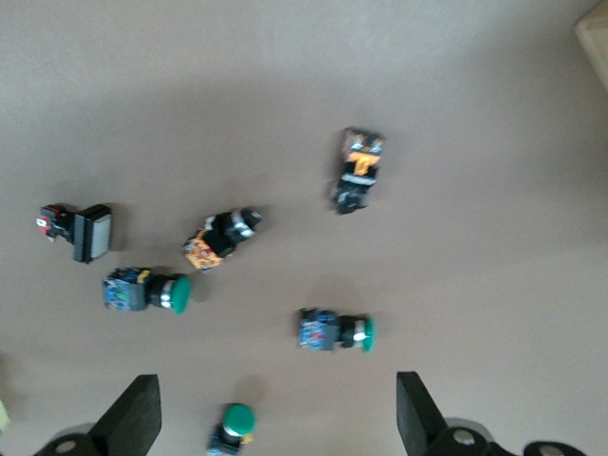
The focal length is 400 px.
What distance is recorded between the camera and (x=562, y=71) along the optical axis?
1.148 feet

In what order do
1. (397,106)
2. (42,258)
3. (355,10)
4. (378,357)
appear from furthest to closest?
(378,357) > (42,258) > (397,106) > (355,10)

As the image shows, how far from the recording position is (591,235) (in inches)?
16.09

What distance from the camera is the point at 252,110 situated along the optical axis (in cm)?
36.0

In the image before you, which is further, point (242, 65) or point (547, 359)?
point (547, 359)

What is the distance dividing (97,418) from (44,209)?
0.28m

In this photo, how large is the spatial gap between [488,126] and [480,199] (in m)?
0.07

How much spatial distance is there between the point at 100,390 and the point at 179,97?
1.183 feet

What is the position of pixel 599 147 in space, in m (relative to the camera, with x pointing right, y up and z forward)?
(0.278, 0.076, 0.375)

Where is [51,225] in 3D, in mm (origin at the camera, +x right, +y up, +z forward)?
(-239, 2, 379)

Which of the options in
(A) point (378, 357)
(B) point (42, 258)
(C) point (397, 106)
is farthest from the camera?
(A) point (378, 357)

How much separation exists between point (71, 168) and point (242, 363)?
274 millimetres

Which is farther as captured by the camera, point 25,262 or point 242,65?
point 25,262

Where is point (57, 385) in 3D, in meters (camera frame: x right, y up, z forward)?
(-0.294, -0.188, 0.475)

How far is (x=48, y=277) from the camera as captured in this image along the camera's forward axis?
1.381 ft

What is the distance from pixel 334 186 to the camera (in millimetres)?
384

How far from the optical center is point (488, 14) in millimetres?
333

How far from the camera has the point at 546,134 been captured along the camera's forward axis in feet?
1.22

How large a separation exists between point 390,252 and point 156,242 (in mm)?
238

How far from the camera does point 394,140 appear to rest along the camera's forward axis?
371 millimetres

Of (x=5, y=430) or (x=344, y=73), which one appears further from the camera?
(x=5, y=430)

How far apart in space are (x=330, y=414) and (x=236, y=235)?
0.888 feet

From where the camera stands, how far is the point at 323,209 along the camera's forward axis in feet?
1.30
